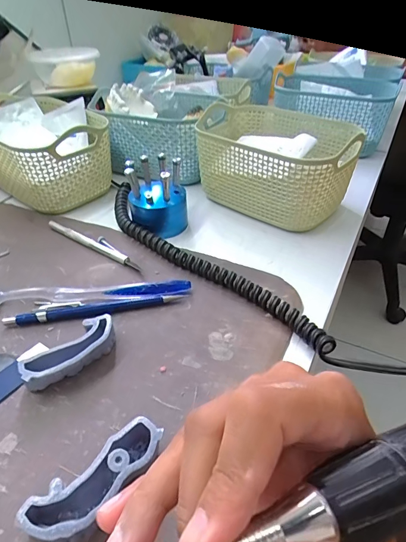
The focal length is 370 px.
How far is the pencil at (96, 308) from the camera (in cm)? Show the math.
Edges: (2, 319), (187, 296)
True span parallel to the image plane ~ 14.8 cm
Span in pixels = sqrt((187 - 2)**2 + (319 - 296)**2) = 186 px
Distance = focal length * true span / span in pixels = 370 * 14.8 / 186 = 29.4 cm
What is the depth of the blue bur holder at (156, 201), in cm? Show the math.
Edges: (162, 153), (162, 238)
True span parallel to the image plane ~ 8.7 cm
Span in pixels = 238 - 153 = 85 px
Distance = focal length * true span / span in pixels = 370 * 8.7 / 85 = 37.9 cm
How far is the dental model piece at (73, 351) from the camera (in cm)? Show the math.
Edges: (23, 382), (113, 326)
True span parallel to the image plane ~ 7.1 cm
Span in pixels = sqrt((113 - 23)**2 + (382 - 326)**2) = 106 px
Distance = focal length * true span / span in pixels = 370 * 7.1 / 106 = 24.8 cm
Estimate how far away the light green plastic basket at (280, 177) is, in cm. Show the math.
Edges: (196, 144), (363, 144)
True span parallel to the image plane ~ 18.8 cm
Span in pixels = 363 - 196 = 167 px
Distance = focal length * true span / span in pixels = 370 * 18.8 / 167 = 41.7 cm
